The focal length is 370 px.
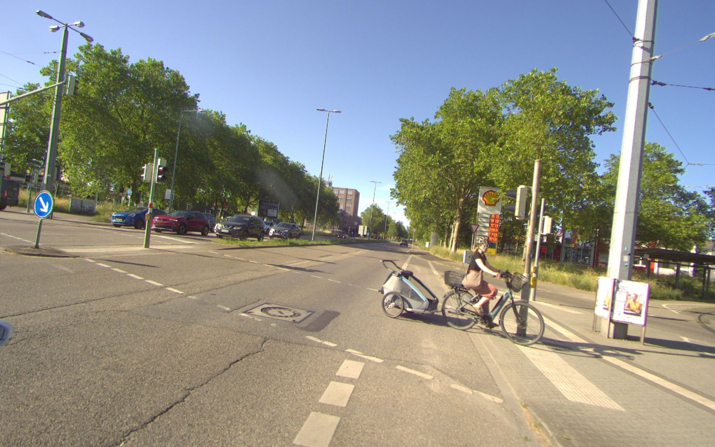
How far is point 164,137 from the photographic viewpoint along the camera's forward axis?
39952 millimetres

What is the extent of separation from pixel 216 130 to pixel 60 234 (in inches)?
1565

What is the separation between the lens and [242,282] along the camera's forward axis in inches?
338

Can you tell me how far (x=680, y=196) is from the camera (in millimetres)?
40673

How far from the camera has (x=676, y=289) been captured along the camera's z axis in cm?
2682

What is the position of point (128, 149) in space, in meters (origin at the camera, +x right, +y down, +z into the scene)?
(-24.40, -8.57, 38.91)

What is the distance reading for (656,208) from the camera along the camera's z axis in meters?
39.3

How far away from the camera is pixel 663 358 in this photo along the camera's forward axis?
22.3ft

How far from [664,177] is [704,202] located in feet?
17.3

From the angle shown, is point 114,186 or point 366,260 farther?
point 114,186

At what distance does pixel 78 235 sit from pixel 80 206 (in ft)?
92.3

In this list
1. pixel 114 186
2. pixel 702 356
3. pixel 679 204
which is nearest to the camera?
pixel 702 356

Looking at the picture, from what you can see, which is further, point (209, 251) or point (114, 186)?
point (114, 186)

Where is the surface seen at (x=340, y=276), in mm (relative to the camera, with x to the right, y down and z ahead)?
(-611, 1401, 12422)

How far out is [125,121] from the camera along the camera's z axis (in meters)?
39.4

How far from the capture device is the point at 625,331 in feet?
26.3

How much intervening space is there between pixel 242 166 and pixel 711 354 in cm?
6041

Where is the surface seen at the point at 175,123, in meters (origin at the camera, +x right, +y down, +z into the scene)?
(-21.97, -12.62, 43.92)

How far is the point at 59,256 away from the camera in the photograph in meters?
8.66

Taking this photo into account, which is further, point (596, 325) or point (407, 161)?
point (407, 161)

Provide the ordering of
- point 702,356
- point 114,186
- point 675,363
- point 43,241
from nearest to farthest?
point 675,363 < point 702,356 < point 43,241 < point 114,186

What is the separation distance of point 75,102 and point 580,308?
141 feet

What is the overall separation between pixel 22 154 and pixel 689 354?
66.4 m
